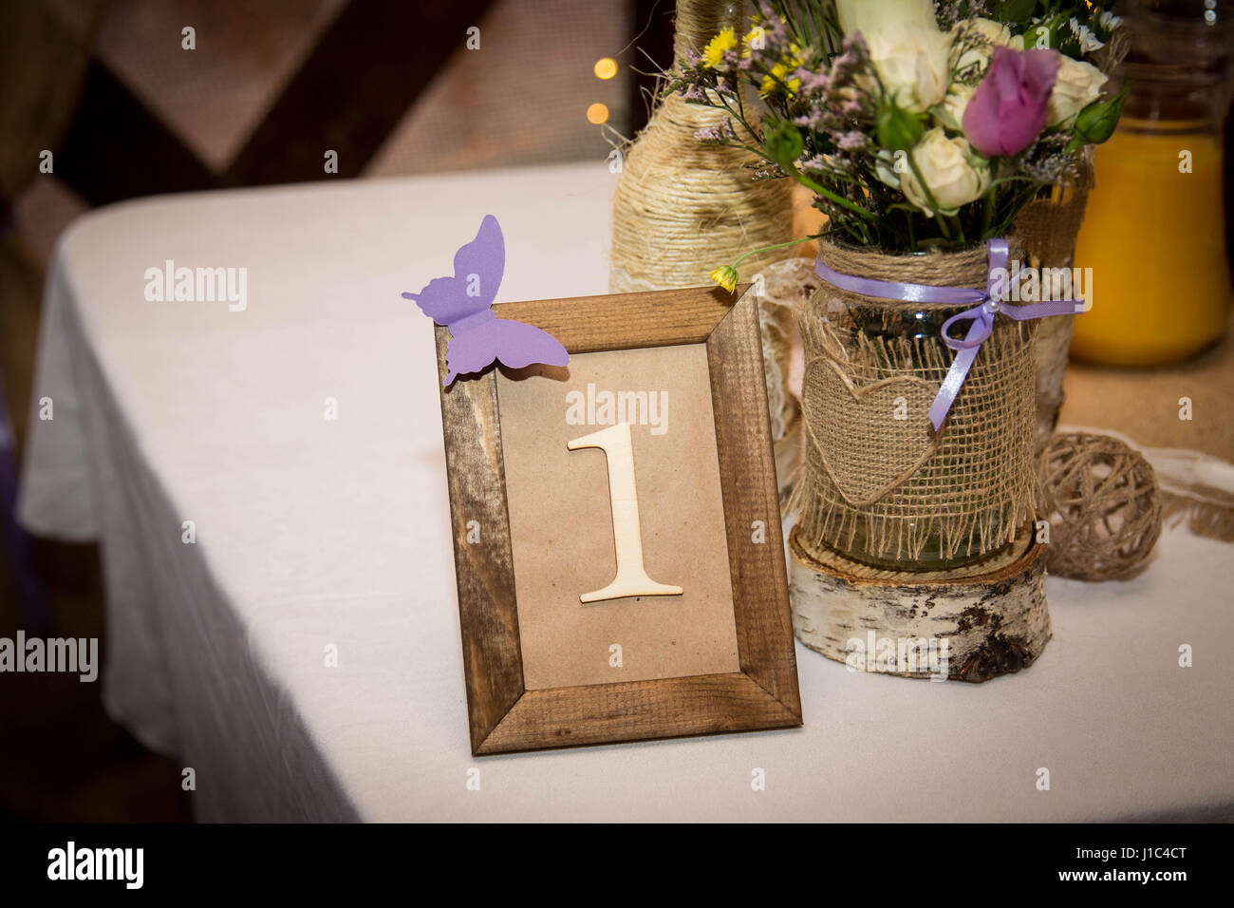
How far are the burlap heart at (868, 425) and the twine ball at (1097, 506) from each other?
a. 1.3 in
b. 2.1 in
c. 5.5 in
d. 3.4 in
c
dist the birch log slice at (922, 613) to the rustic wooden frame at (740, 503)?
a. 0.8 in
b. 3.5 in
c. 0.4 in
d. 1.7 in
b
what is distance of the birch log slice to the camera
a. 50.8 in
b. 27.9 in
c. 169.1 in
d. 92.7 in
b
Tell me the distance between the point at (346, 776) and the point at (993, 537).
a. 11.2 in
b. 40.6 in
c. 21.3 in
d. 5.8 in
a
